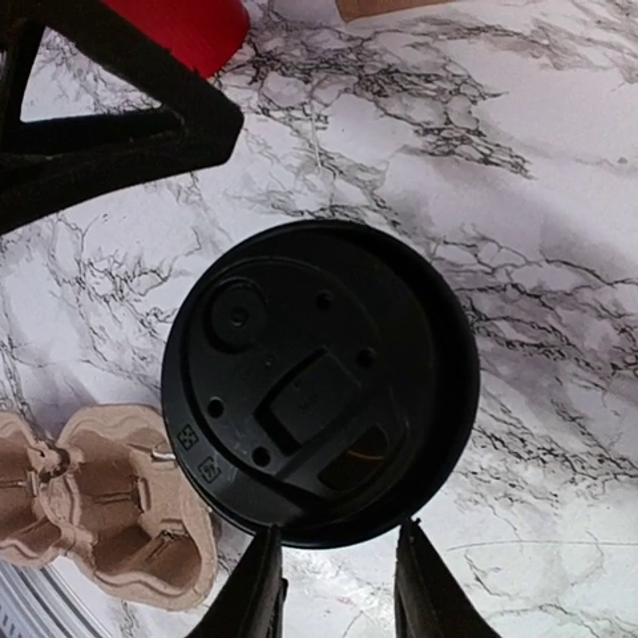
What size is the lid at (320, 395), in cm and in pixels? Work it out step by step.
Physical size: about 7.7 cm
Edge pixels: (320, 222), (320, 546)
Size in the image = 546 - 222 = 324 px
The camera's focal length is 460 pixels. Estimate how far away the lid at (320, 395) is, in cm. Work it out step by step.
Distance from the camera = focal length * physical size / size in the image = 460 * 7.7 / 324 = 10.9 cm
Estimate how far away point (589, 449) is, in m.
0.187
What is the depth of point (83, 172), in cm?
8.7
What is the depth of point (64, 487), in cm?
21.1
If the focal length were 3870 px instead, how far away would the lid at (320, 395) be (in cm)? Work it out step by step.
Distance from the camera = focal length * physical size / size in the image = 3870 * 7.7 / 324 = 92.0 cm
